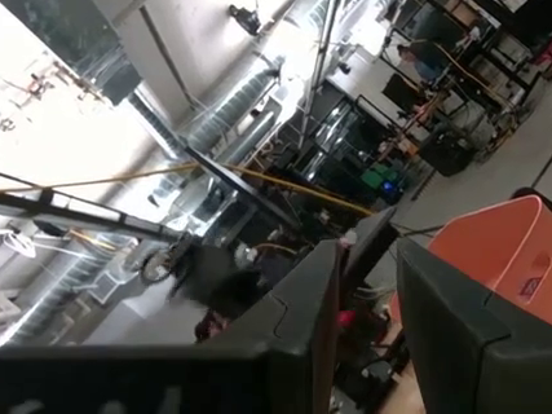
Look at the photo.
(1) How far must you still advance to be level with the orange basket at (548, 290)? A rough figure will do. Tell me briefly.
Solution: Estimated 26 centimeters.
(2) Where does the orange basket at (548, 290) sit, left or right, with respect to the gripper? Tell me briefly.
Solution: That's right.
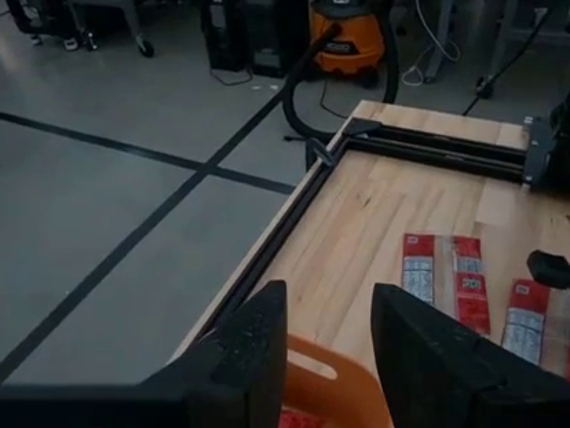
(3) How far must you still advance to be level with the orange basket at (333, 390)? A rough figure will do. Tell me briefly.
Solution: Estimated 24 centimeters.
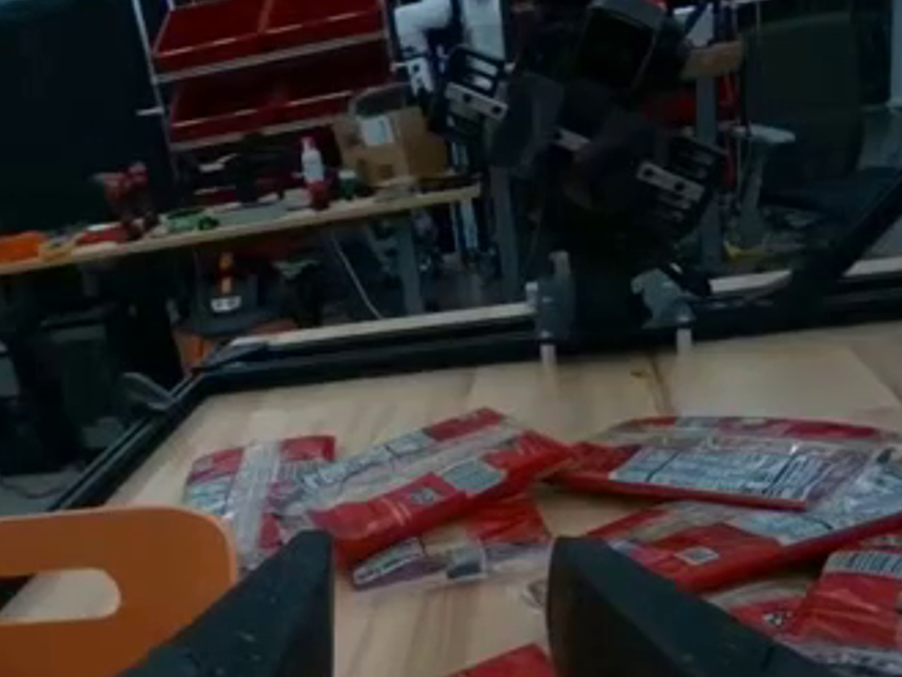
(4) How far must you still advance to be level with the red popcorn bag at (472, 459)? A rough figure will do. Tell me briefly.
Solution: Estimated 39 centimeters.
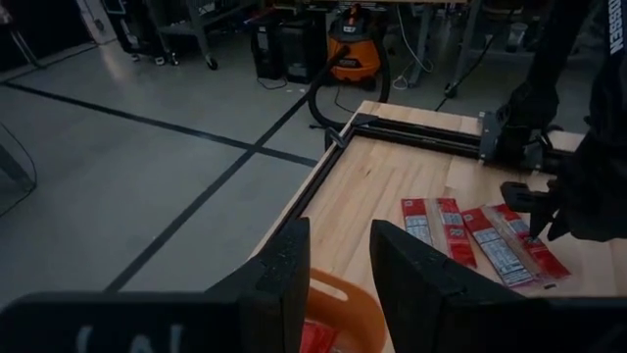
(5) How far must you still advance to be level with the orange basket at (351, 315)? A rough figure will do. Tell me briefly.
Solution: Estimated 23 centimeters.
